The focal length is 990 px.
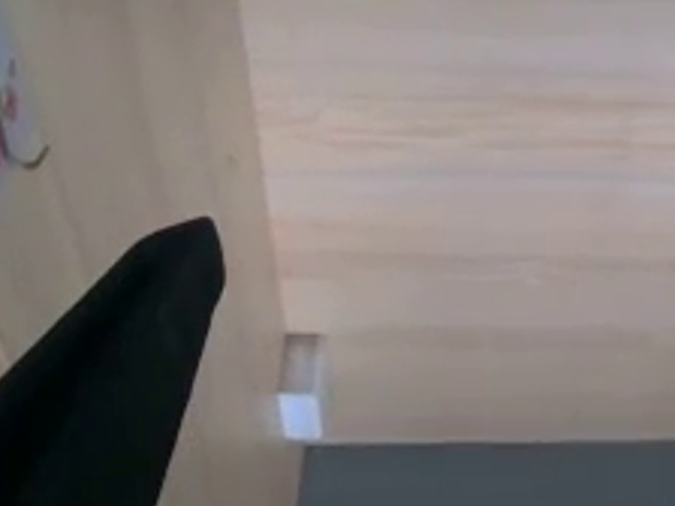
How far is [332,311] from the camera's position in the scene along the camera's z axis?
3.523 ft

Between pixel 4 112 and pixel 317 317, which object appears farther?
pixel 317 317

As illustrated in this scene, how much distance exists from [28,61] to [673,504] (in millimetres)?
952

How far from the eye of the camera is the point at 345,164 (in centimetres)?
93.9

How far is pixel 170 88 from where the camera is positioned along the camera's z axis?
2.121 ft

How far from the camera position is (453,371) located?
1136 millimetres

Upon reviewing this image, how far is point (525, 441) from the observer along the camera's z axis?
1221 mm

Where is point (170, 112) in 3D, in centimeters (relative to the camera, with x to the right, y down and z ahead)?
(-9.5, -8.2, 64.7)

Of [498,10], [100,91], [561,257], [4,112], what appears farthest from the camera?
[561,257]

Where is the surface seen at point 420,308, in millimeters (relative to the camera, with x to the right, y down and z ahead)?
(91, 62, 1064)

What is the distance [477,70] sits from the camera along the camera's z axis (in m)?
0.86

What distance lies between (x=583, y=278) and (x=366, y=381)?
0.910ft

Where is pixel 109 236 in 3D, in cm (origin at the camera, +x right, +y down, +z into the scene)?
(-10.8, -0.6, 54.0)

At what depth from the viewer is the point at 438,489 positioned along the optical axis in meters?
1.19

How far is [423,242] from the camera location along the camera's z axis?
39.26 inches

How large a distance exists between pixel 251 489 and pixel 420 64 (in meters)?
0.40

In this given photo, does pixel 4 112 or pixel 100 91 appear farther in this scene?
pixel 100 91

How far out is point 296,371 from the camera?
41.80 inches

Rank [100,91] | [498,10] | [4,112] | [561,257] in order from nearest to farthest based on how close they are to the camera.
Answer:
[4,112] → [100,91] → [498,10] → [561,257]

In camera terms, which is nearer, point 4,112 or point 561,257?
point 4,112

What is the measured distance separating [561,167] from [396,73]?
0.595 feet

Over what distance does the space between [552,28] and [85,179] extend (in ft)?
1.50

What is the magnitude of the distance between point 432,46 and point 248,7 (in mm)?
148
